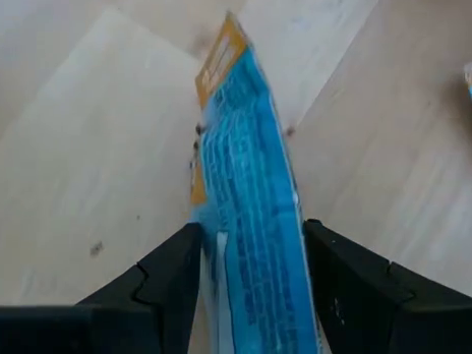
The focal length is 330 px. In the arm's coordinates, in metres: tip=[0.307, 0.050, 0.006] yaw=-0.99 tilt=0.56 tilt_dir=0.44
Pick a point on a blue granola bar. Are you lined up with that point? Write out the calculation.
Blue granola bar: pixel (246, 192)
Spot straight below the gripper: (248, 231)
Error right in the picture ~ -0.003 m
Error up in the picture ~ 0.009 m
Picture right, in the arm's axes = (cos(yaw), sin(yaw)) = (cos(-0.99), sin(-0.99)) = (0.549, -0.836)
Picture up, in the arm's axes = (-sin(yaw), cos(yaw)) = (0.836, 0.549)
Move = error right * picture right + error up * picture up = -0.003 * (0.549, -0.836) + 0.009 * (0.836, 0.549) = (0.006, 0.007) m
Target = tip + move = (0.307, 0.050) + (0.006, 0.007) = (0.313, 0.057) m
Distance to move = sqrt(0.006**2 + 0.007**2) = 0.009 m
Lined up (within 0.02 m)? 0.009 < 0.02, so yes
